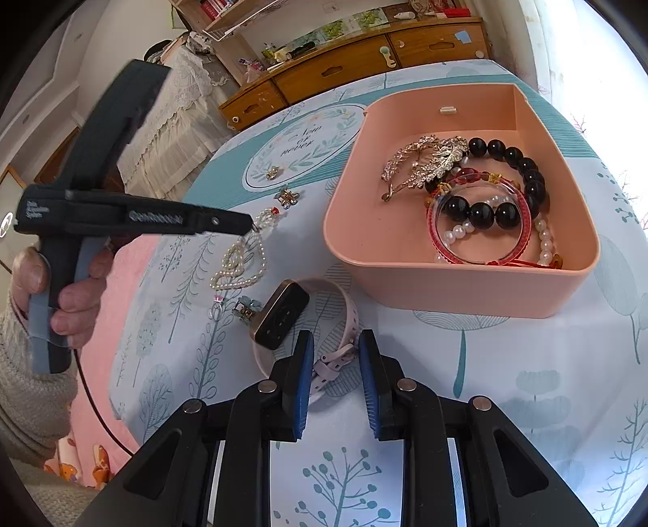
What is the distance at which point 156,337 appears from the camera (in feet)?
0.773

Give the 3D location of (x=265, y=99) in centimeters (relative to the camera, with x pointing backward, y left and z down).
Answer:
(-82.3, 29.3, -75.9)

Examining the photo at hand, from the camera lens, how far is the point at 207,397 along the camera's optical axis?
15.7 cm

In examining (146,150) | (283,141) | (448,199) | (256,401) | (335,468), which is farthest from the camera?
(146,150)

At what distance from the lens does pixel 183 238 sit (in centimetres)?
32.4

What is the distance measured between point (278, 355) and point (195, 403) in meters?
0.082

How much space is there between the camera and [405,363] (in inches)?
4.42

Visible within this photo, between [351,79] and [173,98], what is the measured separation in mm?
981

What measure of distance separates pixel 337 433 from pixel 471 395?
68 millimetres

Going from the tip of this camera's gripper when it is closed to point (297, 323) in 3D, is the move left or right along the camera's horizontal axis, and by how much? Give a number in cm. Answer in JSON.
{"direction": "left", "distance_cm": 2.5}

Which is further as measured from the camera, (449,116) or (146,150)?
(146,150)

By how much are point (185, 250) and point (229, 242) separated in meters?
0.109

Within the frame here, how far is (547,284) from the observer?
0.212 ft

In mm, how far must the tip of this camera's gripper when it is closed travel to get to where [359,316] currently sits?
21

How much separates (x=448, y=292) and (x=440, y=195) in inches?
2.36

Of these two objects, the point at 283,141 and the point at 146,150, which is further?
the point at 146,150

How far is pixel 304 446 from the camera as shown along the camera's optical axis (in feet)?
0.364

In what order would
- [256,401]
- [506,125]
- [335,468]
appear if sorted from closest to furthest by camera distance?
[256,401], [335,468], [506,125]

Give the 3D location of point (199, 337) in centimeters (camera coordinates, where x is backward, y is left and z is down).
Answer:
(-19.4, 12.1, 5.2)

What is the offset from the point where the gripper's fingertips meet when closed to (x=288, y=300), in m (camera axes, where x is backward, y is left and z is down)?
(-0.013, 0.028, -0.024)

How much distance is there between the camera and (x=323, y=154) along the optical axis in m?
0.247

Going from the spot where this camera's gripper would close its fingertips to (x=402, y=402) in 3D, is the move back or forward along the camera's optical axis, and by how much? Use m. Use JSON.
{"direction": "back", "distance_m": 0.057}

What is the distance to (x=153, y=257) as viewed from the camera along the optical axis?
1.224ft

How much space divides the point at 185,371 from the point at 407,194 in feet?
0.761

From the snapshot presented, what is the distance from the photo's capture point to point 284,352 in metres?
0.146

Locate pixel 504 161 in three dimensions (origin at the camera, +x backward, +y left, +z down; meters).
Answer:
(-0.135, -0.124, -0.086)

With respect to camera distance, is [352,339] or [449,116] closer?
[352,339]
